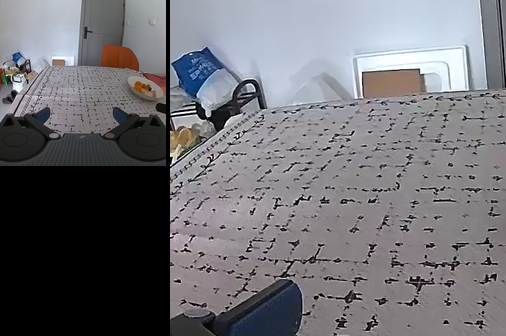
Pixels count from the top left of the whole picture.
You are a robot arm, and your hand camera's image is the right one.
Prompt: How far off is the table @ (412, 196) from whoever took this picture? A rough figure will do.
Response: 16 inches

Prompt: How much more depth does the surface at (193, 111) have than the surface at (417, 171)? A rough figure will do.
Response: 68 inches

Prompt: Depth ordering question: the surface at (236, 335) in front of the surface at (178, 185) relative to the camera? True or false?
Response: true

Prompt: Check whether the distance from the camera to the surface at (482, 117) is below 50 inches. True or false?
Response: true

Prompt: For this image, determine the depth of the surface at (358, 223). A rough figure will do.
Response: 16 inches

Prompt: How much distance separates the camera from the surface at (311, 265)? A rough figure will do.
Response: 14 inches

Prompt: So how far is the surface at (311, 265) from the table @ (412, 196)? A rough figure will do.
Response: 4 inches

